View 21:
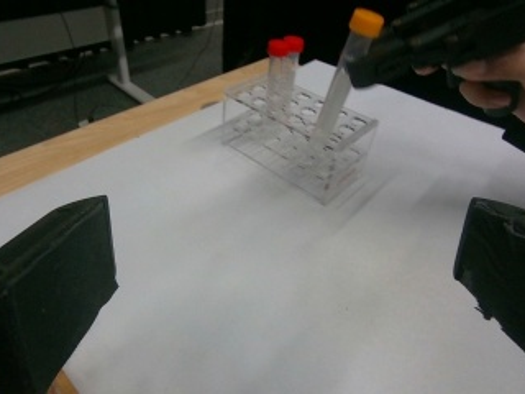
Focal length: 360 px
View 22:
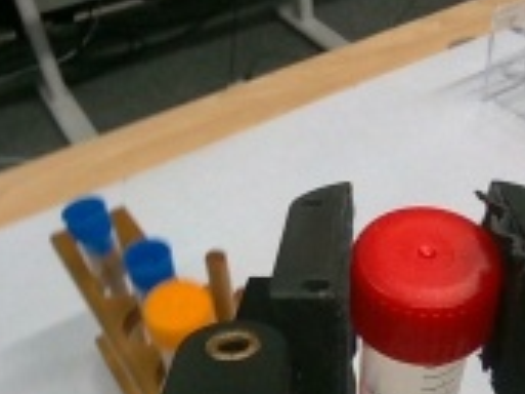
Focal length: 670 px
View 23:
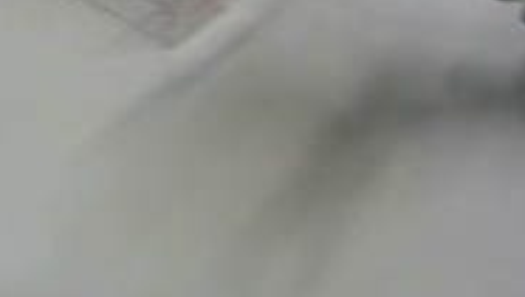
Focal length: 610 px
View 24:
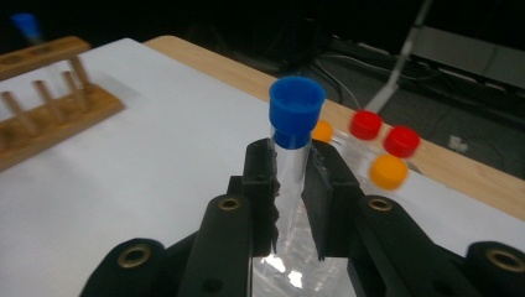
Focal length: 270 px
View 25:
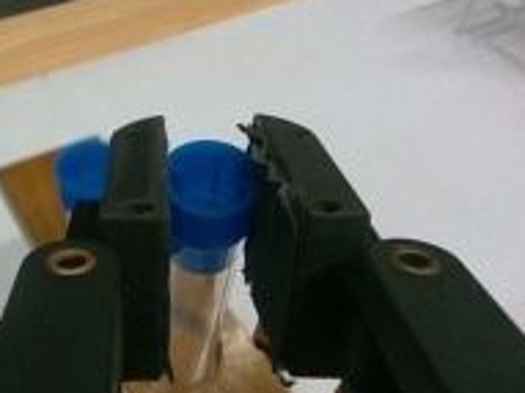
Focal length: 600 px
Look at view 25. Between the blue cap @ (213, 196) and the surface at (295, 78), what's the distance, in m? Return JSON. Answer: {"value_m": 0.288}
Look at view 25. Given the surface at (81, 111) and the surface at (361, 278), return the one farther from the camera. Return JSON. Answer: {"value": "surface at (81, 111)"}
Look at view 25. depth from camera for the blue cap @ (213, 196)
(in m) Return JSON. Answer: {"value_m": 0.091}
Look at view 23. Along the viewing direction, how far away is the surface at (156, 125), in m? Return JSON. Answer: {"value_m": 0.341}
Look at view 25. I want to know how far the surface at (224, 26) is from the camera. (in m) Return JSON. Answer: {"value_m": 0.393}
